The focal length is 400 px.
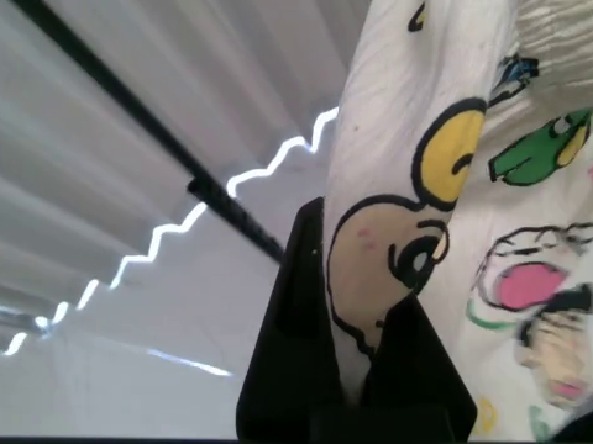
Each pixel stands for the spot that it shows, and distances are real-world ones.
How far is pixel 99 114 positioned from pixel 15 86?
0.196 meters

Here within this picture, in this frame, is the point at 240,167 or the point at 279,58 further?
the point at 240,167

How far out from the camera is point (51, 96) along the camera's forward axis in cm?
95.2

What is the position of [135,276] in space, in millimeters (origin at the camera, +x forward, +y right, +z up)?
(1504, -601, -204)

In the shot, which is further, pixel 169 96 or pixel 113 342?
pixel 113 342

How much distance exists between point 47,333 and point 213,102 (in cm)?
111.4

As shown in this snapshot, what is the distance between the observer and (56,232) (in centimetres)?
126.0

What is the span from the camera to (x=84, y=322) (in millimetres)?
1506

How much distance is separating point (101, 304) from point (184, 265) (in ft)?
1.216

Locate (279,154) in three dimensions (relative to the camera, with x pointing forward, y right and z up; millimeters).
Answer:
(1496, -62, 250)

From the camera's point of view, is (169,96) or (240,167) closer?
(169,96)

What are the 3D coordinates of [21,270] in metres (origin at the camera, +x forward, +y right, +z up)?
(1.310, -0.898, -0.159)

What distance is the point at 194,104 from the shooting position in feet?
3.862

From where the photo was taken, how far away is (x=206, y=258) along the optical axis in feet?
4.670

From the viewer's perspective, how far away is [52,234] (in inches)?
49.46

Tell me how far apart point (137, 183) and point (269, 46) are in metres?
0.592

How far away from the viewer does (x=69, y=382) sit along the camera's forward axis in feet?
4.659

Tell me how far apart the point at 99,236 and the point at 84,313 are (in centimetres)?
37.0

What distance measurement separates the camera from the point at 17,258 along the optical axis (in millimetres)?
1262

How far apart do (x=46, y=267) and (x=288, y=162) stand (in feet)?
2.957

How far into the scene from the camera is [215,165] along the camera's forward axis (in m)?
1.409
